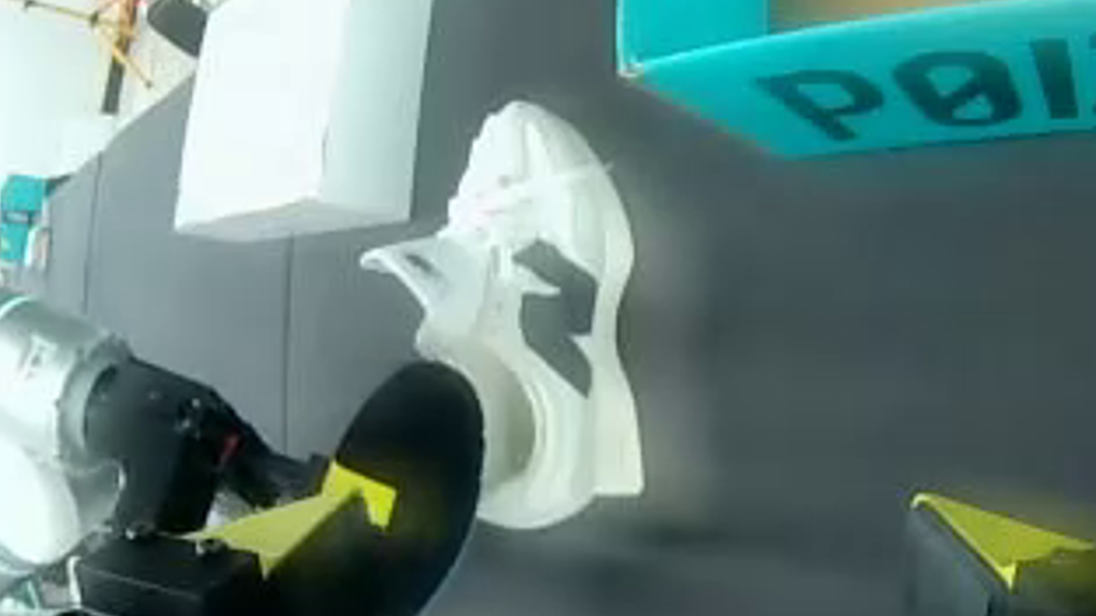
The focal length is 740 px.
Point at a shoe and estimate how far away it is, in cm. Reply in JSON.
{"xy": [519, 285], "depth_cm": 44.5}
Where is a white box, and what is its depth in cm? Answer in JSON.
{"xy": [309, 71], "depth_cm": 60.4}
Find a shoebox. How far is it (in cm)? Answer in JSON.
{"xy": [779, 5], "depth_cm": 44.3}
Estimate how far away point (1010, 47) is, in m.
0.249
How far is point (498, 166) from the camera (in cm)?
49.1
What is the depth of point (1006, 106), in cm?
31.3
